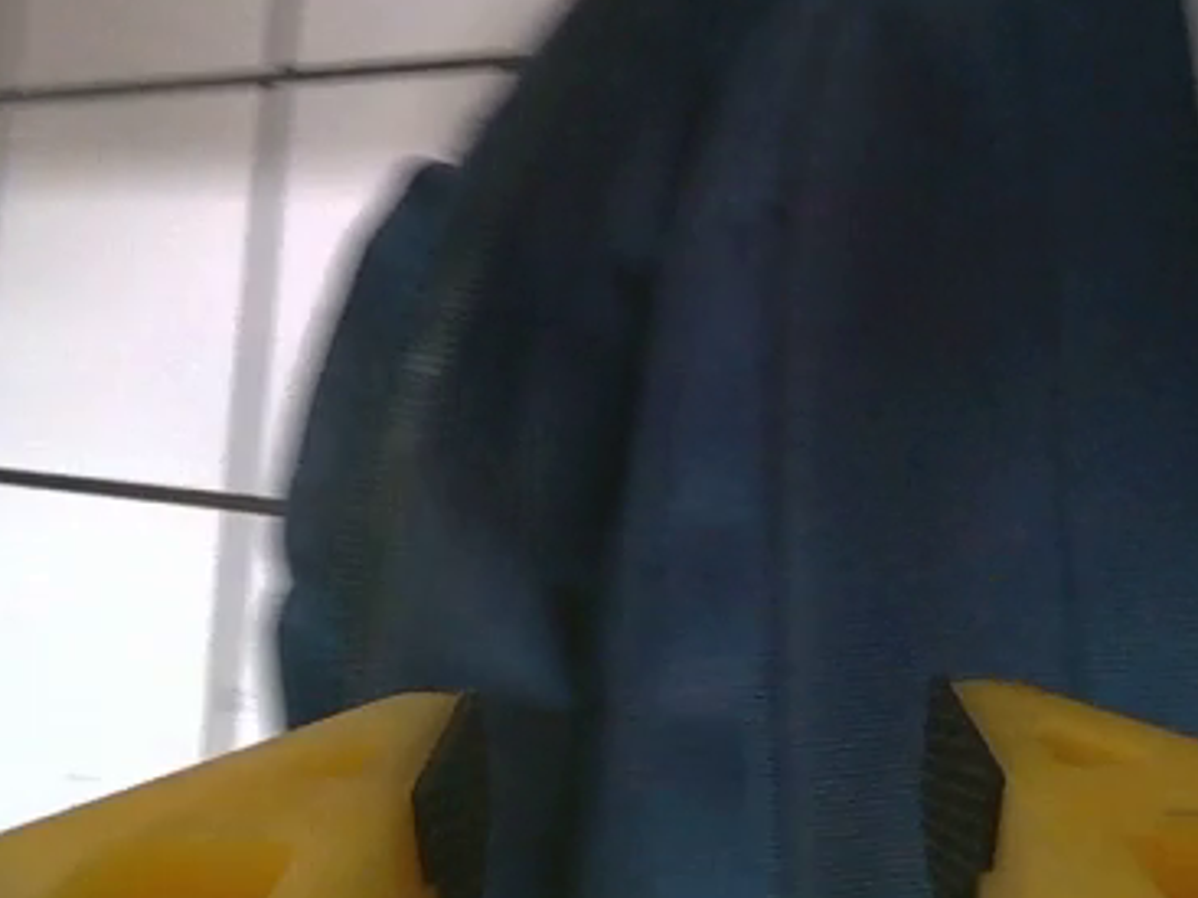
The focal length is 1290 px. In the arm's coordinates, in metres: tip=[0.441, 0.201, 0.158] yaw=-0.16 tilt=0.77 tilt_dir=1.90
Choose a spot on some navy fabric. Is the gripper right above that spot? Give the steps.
Navy fabric: at (1003, 207)
Spot straight below the gripper: (1048, 626)
Offset right in the picture: about 0.011 m, ignoring height (the point only appears left of the landing spot because of the viewpoint)
Offset up in the picture: about 0.056 m
Picture right, in the arm's axes = (cos(yaw), sin(yaw)) = (cos(-0.16), sin(-0.16)) = (0.987, -0.159)
Picture up, in the arm's axes = (-sin(yaw), cos(yaw)) = (0.159, 0.987)
Move = offset right * picture right + offset up * picture up = 0.011 * (0.987, -0.159) + 0.056 * (0.159, 0.987) = (0.020, 0.054) m
Goal = tip + move = (0.441, 0.201) + (0.020, 0.054) = (0.461, 0.255) m
Distance to move = sqrt(0.020^2 + 0.054^2) = 0.058 m
Lined up (within 0.02 m)? 0.058 >= 0.02, so no
